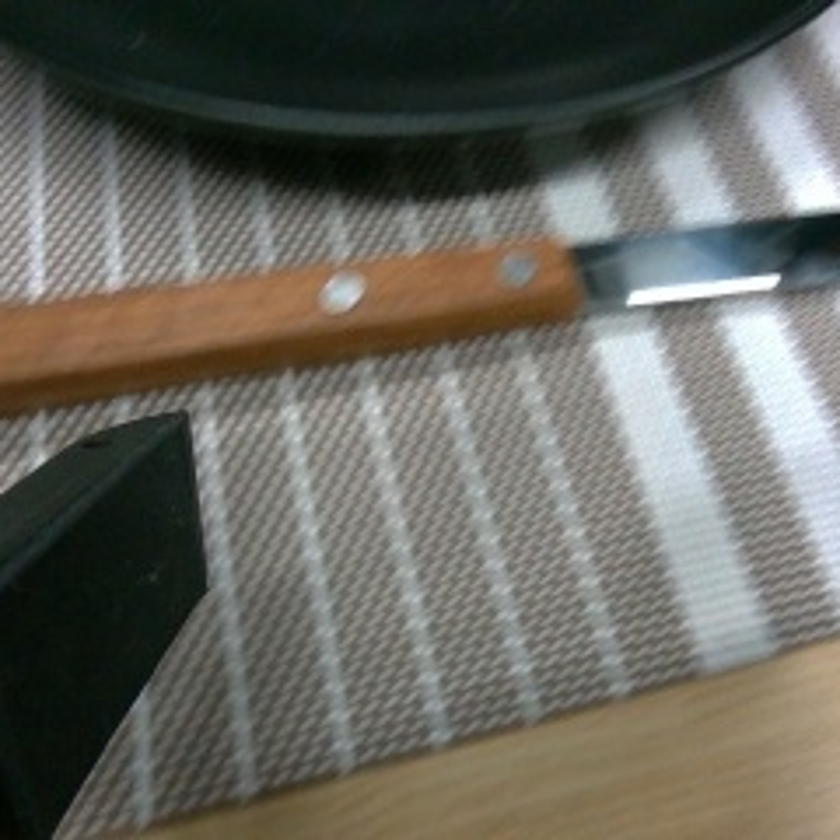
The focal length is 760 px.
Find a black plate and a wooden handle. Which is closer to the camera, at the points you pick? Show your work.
Black plate: pixel (334, 68), depth ≈ 13.1 cm
Wooden handle: pixel (8, 358), depth ≈ 10.6 cm
Depths: 10.6 < 13.1
Answer: wooden handle
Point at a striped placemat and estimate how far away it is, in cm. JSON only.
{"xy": [544, 519], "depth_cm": 11.3}
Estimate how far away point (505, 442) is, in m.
0.12
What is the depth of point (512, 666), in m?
0.10
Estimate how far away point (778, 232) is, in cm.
13.3
